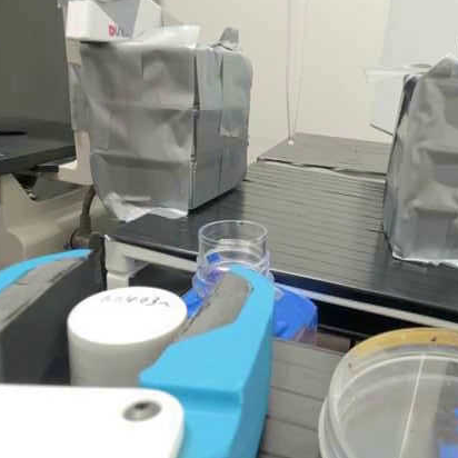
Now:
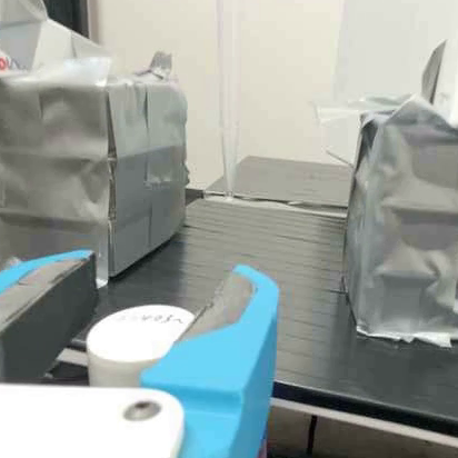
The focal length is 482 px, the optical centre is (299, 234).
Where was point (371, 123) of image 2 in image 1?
[412, 80]
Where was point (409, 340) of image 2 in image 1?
[436, 264]
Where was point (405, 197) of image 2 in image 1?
[438, 140]
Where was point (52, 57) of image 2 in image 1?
[151, 26]
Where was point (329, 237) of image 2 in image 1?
[370, 194]
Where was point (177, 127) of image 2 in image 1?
[244, 91]
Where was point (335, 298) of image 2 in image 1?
[375, 235]
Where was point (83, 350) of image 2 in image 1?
[176, 255]
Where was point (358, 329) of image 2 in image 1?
[394, 255]
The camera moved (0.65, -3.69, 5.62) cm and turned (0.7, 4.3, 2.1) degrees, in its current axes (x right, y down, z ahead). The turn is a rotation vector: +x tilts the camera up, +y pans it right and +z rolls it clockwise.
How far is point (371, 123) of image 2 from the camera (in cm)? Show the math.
In image 1: (412, 80)
Lens distortion: small
With the camera's turn undone = (412, 80) rotated by (-0.7, -4.3, -2.1) degrees = (369, 85)
Parallax in y = 85 - 123 = -38 px
Pixels from centre = 85 - 234 = -149 px
Depth = (focal length * move down - pixels from centre * move ahead) / parallax = (482 * (-3.69) - (-149) * 5.62) / (-38) = (-1778.58 - (-837.38)) / (-38) = -941.2 / (-38) = 24.8 cm
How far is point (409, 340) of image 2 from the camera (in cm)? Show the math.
In image 1: (436, 264)
Lens distortion: small
With the camera's turn undone = (436, 264) rotated by (-0.7, -4.3, -2.1) degrees = (399, 265)
Parallax in y = 265 - 340 = -75 px
Pixels from centre = 265 - 234 = 31 px
Depth = (focal length * move down - pixels from centre * move ahead) / parallax = (482 * (-3.69) - 31 * 5.62) / (-75) = (-1778.58 - 174.22) / (-75) = -1952.8 / (-75) = 26.0 cm
